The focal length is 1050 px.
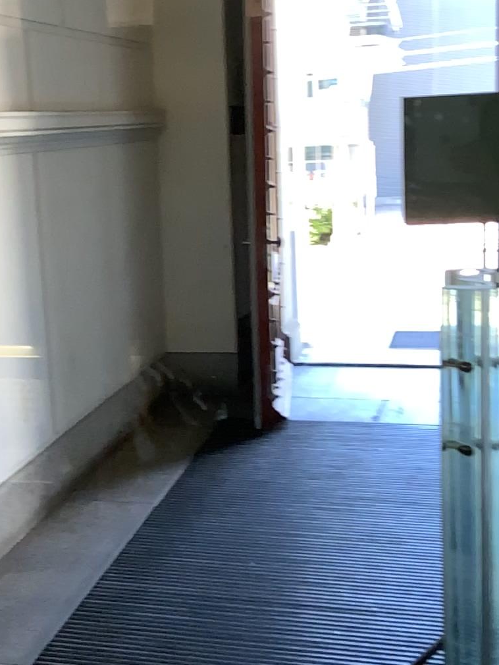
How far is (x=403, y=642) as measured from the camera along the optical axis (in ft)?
11.9

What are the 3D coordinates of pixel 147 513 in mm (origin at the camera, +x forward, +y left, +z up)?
(4797, 467, -823)

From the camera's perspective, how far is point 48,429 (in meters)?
4.82

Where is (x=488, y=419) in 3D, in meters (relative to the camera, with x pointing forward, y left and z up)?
(1.56, -0.35, -0.13)

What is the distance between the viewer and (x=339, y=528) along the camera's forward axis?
459 cm

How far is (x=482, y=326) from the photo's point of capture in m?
1.52

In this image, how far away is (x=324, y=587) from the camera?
404 cm

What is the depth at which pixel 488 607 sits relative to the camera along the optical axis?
1.66m

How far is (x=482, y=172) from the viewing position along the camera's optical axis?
11.0 feet

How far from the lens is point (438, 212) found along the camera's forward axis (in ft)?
11.0

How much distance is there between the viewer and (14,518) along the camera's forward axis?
4458 millimetres
